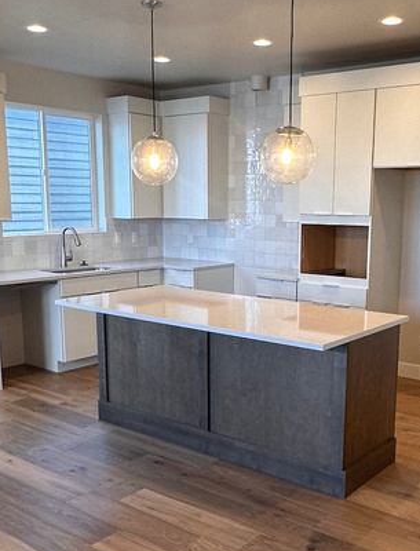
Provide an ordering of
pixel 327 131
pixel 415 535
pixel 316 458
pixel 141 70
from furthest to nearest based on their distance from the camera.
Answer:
1. pixel 141 70
2. pixel 327 131
3. pixel 316 458
4. pixel 415 535

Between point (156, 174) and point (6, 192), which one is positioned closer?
point (156, 174)

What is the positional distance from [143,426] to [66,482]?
2.47 ft

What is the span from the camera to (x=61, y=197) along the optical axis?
6.05 meters

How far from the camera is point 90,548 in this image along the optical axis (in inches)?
105

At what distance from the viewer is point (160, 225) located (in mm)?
6969

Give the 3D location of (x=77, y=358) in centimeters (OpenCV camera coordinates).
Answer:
(-115, 74, 549)

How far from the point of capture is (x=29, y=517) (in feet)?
9.73

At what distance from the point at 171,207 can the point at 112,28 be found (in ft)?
7.91

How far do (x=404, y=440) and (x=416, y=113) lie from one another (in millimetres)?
2291

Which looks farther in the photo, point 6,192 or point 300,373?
point 6,192

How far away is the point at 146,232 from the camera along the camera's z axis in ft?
22.4

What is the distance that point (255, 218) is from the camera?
6.12 metres

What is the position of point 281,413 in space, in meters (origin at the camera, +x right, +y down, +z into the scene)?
(0.39, 0.76, 3.29)

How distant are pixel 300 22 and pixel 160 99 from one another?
3082 millimetres

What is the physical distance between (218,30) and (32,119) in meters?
2.25

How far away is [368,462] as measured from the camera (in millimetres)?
3234

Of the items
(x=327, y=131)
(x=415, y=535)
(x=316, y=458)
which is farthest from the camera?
(x=327, y=131)

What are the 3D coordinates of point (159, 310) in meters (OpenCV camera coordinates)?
(-0.29, 0.21, 3.63)

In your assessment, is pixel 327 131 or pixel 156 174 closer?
pixel 156 174

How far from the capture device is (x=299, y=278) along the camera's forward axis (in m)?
5.14

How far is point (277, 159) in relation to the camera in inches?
134

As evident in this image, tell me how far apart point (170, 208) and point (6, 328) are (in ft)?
6.62
